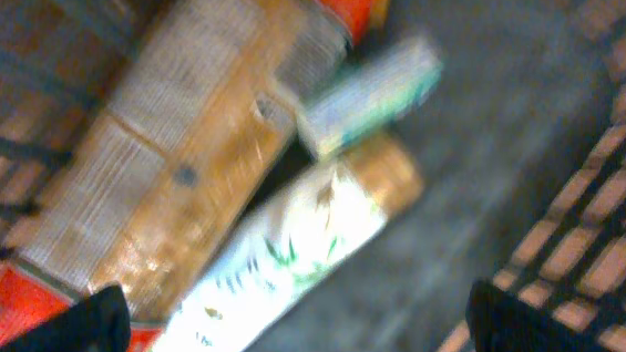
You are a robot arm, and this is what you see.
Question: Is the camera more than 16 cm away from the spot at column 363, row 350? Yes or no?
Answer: Yes

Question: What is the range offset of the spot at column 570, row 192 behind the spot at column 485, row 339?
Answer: 11.6 cm

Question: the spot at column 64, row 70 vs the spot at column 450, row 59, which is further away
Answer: The spot at column 450, row 59

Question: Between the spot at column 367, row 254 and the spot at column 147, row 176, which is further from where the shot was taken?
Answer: The spot at column 367, row 254

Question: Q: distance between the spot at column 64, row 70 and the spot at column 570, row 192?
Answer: 26.3 cm

